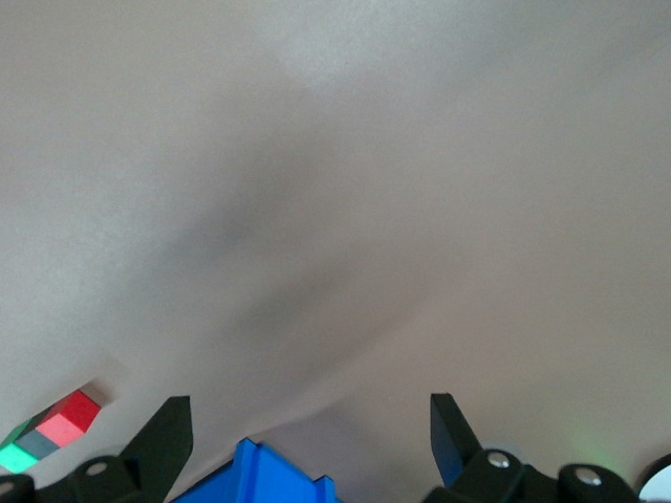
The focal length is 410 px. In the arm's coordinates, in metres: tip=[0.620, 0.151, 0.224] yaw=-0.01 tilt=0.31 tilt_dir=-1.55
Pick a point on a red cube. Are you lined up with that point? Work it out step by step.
Red cube: pixel (70, 416)
Going straight down, the gripper lands at: (319, 215)
Gap right in the picture ≈ -0.268 m
Gap up in the picture ≈ -0.205 m
Picture right, in the arm's axes = (cos(yaw), sin(yaw)) = (cos(-0.01), sin(-0.01)) = (1.000, -0.010)
Picture up, in the arm's axes = (-sin(yaw), cos(yaw)) = (0.010, 1.000)
Move = gap right × picture right + gap up × picture up = -0.268 × (1.000, -0.010) + (-0.205) × (0.010, 1.000) = (-0.270, -0.202) m
New position = tip + move = (0.620, 0.151) + (-0.270, -0.202) = (0.350, -0.051) m
Distance to move = √((-0.270)² + (-0.202)²) = 0.337 m
Lined up (within 0.02 m)? 0.337 ≥ 0.02, so no
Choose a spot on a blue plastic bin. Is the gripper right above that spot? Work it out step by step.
Blue plastic bin: pixel (259, 476)
Going straight down, the gripper lands at: (319, 215)
Gap right in the picture ≈ -0.075 m
Gap up in the picture ≈ -0.285 m
Picture right, in the arm's axes = (cos(yaw), sin(yaw)) = (cos(-0.01), sin(-0.01)) = (1.000, -0.010)
Picture up, in the arm's axes = (-sin(yaw), cos(yaw)) = (0.010, 1.000)
Move = gap right × picture right + gap up × picture up = -0.075 × (1.000, -0.010) + (-0.285) × (0.010, 1.000) = (-0.078, -0.284) m
New position = tip + move = (0.620, 0.151) + (-0.078, -0.284) = (0.542, -0.133) m
Distance to move = √((-0.078)² + (-0.284)²) = 0.295 m
Lined up (within 0.02 m)? 0.295 ≥ 0.02, so no
